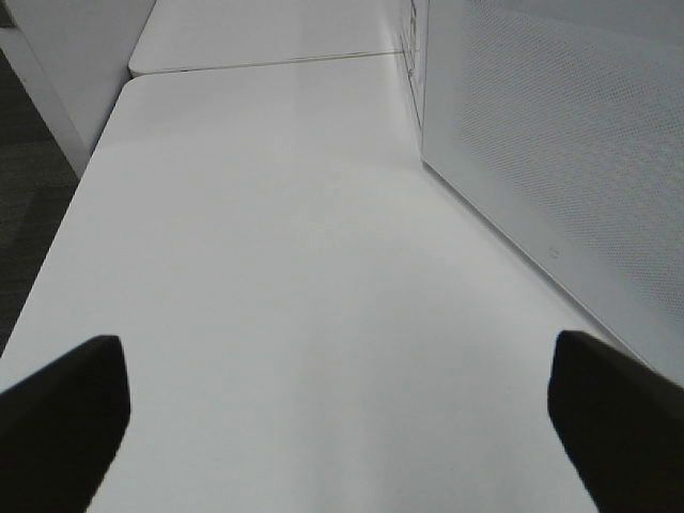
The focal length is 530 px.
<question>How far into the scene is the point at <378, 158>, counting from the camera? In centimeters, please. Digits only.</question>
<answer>55.0</answer>
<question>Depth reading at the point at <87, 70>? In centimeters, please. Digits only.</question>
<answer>61.2</answer>
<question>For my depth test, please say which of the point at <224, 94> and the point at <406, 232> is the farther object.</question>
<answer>point at <224, 94></answer>
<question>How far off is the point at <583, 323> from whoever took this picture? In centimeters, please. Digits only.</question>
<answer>40.2</answer>
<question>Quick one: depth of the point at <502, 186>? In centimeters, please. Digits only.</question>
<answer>42.7</answer>
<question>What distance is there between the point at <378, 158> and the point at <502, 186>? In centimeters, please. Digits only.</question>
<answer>15.8</answer>
